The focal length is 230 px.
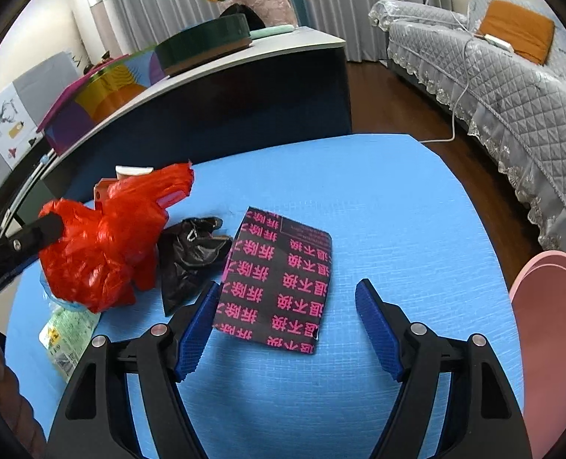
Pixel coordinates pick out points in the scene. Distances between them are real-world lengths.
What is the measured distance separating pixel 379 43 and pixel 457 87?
135.5 centimetres

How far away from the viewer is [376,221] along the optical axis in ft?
0.48

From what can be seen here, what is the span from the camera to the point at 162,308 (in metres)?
0.14

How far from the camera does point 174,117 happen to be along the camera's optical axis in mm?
203

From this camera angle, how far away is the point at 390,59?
1041 millimetres

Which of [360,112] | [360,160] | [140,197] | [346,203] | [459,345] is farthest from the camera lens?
[360,112]

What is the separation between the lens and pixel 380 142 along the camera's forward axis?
198 millimetres

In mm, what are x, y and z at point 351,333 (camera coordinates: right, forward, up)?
(35, 107, -55)

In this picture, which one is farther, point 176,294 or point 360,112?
point 360,112

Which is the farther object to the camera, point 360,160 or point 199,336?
point 360,160

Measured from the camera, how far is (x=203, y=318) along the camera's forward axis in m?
0.09

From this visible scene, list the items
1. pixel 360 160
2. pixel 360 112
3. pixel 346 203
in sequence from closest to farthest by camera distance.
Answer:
pixel 346 203 < pixel 360 160 < pixel 360 112

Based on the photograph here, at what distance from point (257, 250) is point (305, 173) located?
0.330ft

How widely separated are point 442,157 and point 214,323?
2.684 ft

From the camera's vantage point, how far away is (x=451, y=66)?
1.623 ft

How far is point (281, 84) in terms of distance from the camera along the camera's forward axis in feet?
0.58

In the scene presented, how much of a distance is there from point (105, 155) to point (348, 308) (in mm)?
342

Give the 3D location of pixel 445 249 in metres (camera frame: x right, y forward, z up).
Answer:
(0.104, 0.119, -0.013)

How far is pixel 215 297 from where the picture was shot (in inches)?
4.13

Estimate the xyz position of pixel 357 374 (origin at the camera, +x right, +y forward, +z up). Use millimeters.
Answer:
(37, 93, -73)

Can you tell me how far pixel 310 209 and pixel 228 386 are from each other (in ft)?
0.42

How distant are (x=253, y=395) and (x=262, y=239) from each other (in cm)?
8.5

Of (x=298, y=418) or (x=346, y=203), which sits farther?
(x=346, y=203)
